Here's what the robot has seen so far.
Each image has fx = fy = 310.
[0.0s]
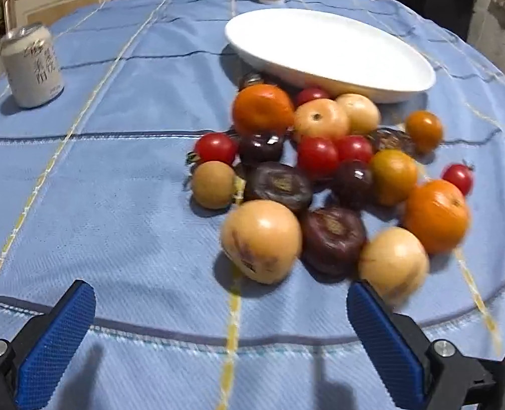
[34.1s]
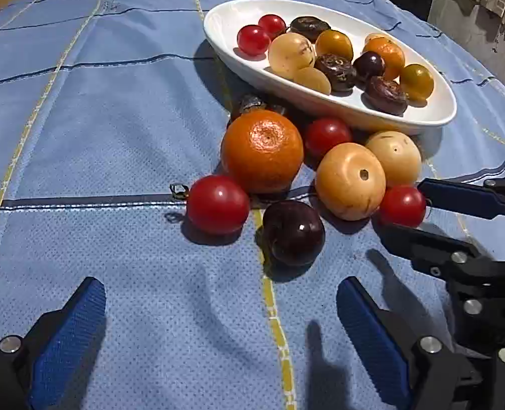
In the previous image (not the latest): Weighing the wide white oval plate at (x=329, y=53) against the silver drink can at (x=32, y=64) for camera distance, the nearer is the silver drink can.
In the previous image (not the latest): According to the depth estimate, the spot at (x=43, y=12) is nine hundred eighty-two millimetres from the camera.
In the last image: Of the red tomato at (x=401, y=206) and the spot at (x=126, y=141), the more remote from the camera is the spot at (x=126, y=141).
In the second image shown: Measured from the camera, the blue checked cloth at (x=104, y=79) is two hundred twenty-eight millimetres away.
